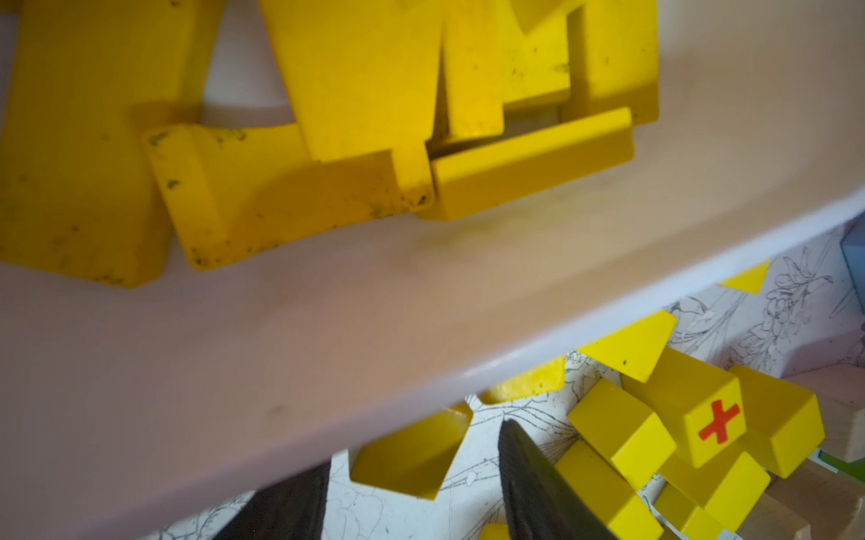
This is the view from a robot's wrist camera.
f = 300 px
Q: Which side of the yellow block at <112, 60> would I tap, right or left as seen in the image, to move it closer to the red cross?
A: Left.
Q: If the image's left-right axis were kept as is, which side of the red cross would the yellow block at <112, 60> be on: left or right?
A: Left.
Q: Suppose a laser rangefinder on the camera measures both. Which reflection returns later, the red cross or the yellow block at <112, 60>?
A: The red cross.
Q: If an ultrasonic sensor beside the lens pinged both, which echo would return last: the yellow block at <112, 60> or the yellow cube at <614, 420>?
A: The yellow cube.
